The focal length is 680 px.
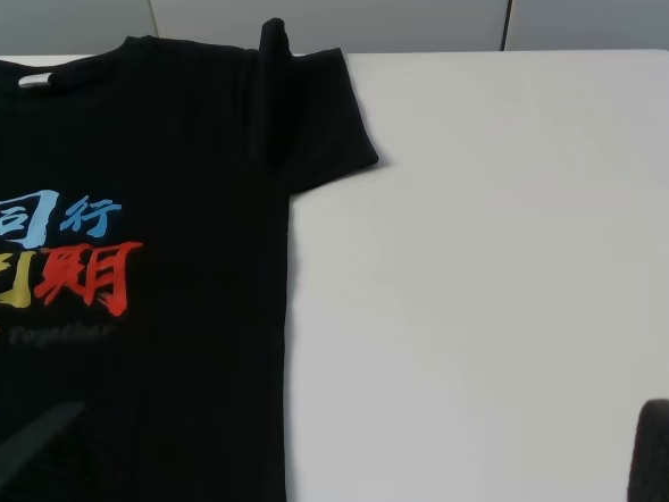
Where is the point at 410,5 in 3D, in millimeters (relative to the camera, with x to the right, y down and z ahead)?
(81, -261, 730)

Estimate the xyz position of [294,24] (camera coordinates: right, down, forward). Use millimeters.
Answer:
(-44, -250, 758)

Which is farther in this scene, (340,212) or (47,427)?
(340,212)

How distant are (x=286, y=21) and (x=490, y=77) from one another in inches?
9.90

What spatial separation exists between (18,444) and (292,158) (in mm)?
468

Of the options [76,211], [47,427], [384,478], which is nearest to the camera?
[47,427]

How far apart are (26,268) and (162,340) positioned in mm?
120

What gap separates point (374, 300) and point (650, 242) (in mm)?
203

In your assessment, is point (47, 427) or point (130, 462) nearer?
point (47, 427)

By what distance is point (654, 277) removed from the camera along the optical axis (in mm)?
467

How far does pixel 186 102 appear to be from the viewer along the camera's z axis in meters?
0.61

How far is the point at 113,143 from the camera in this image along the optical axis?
57.6 cm

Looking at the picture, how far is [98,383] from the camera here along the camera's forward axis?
16.63 inches

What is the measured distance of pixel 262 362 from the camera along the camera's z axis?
1.403 ft

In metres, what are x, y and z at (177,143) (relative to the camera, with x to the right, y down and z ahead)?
(-0.131, -0.090, 0.573)

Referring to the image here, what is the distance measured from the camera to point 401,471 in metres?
0.38

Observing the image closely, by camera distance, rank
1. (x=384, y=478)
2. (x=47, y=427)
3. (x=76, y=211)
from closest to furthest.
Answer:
(x=47, y=427) < (x=384, y=478) < (x=76, y=211)

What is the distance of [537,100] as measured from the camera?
60.2 cm

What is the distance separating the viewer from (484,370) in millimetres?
423

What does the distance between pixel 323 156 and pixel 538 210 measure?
174 millimetres

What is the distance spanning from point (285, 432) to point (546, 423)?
15.2cm

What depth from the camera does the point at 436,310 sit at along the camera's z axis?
45.4 centimetres
